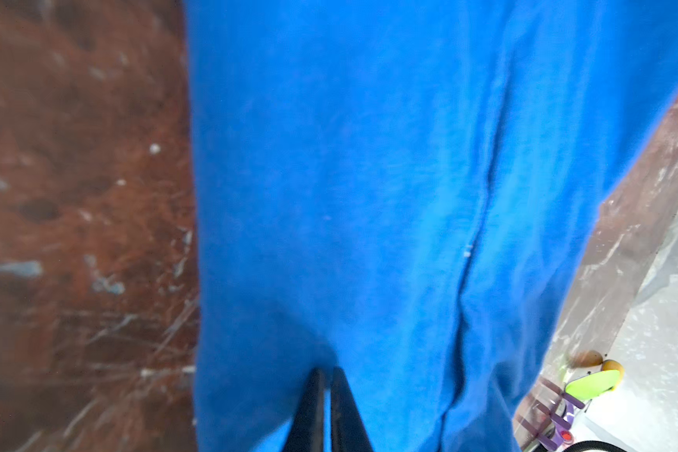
my fingertips and the blue cloth at x=417, y=140: how far apart?
A. 13.1 cm
B. 5.3 cm
C. 8.3 cm
D. 3.4 cm
C

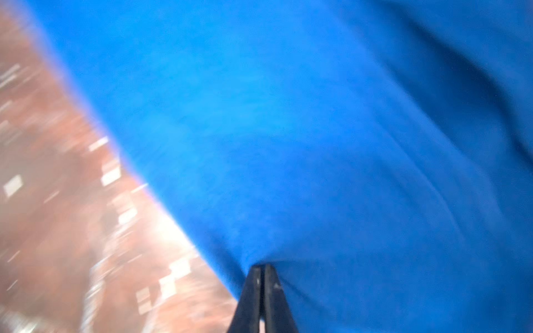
my fingertips and the blue cloth at x=347, y=155: how far apart?
A. 7.0 cm
B. 13.8 cm
A

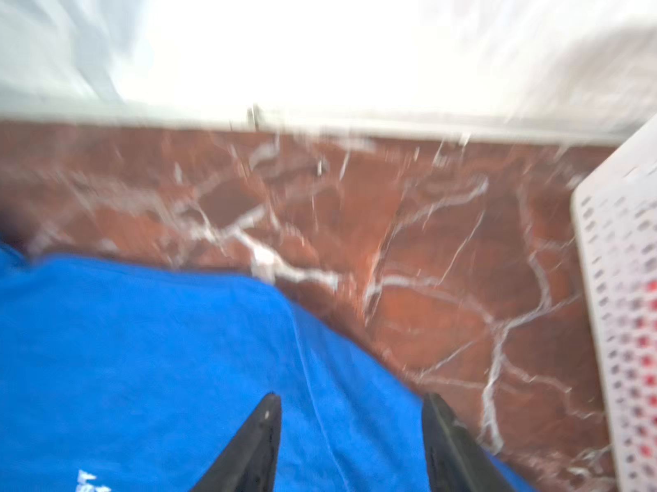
my fingertips and the cloth at x=124, y=363: how far apart?
A. 24.9 cm
B. 11.7 cm
C. 17.0 cm
D. 8.0 cm
C

